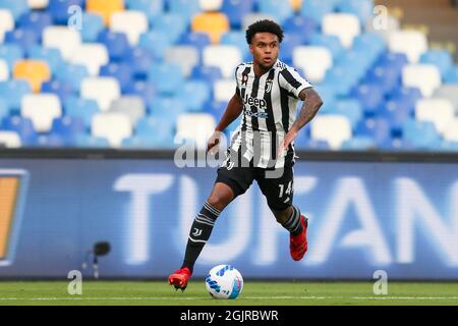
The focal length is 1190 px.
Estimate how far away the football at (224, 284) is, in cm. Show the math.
Endpoints: (205, 281), (243, 281)
Actual span ≈ 28.2 cm
Span in pixels = 243 − 205 = 38 px
Depth = focal length × actual span ÷ span in pixels = 1190 × 28.2 ÷ 38 = 883.1 cm
